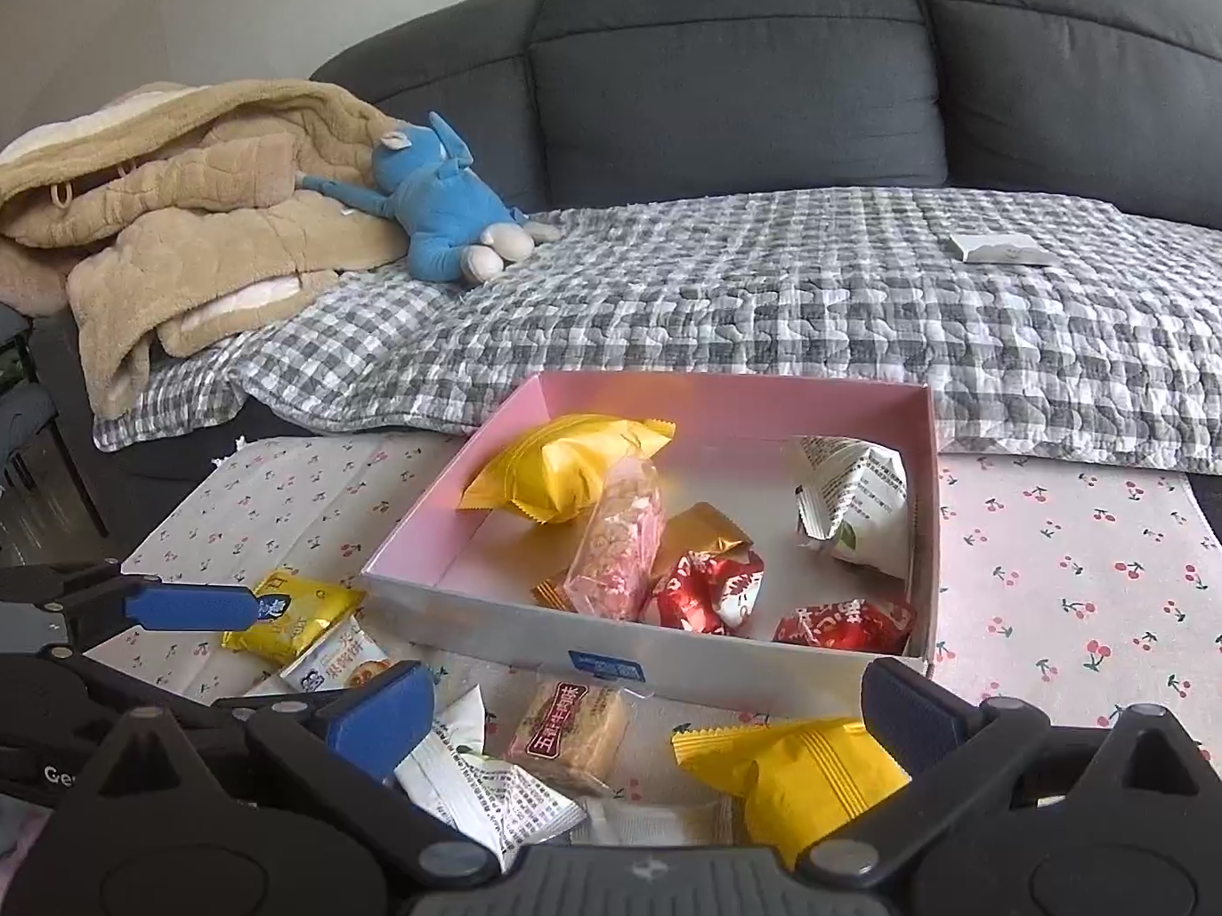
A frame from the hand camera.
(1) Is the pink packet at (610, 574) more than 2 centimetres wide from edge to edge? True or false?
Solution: True.
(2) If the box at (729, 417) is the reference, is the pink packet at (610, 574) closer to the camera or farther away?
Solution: closer
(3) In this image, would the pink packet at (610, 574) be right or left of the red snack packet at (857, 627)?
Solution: left
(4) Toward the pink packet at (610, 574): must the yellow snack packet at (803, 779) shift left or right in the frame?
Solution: left
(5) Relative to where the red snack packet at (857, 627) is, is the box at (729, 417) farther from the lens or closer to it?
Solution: farther
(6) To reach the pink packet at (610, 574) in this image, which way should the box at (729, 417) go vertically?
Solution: down
